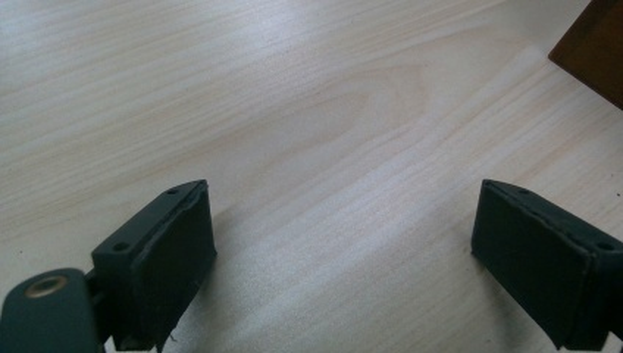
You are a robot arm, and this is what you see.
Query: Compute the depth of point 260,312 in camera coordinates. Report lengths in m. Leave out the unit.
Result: 0.092
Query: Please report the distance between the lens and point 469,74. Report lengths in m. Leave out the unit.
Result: 0.138
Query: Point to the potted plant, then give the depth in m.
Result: No potted plant in this image.
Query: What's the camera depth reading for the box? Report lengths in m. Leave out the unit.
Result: 0.126
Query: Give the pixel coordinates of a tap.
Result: Not in view.
